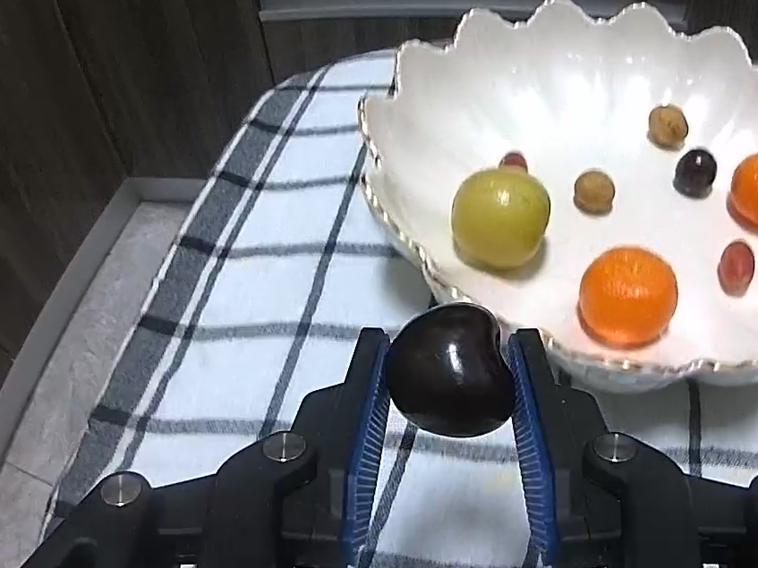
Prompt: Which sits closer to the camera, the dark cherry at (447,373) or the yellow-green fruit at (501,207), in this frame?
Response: The dark cherry

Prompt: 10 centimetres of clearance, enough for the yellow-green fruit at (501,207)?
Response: Yep

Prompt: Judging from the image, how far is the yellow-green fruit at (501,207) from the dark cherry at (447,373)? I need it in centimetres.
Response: 14.6 centimetres

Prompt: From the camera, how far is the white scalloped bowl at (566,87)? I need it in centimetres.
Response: 36.5 centimetres

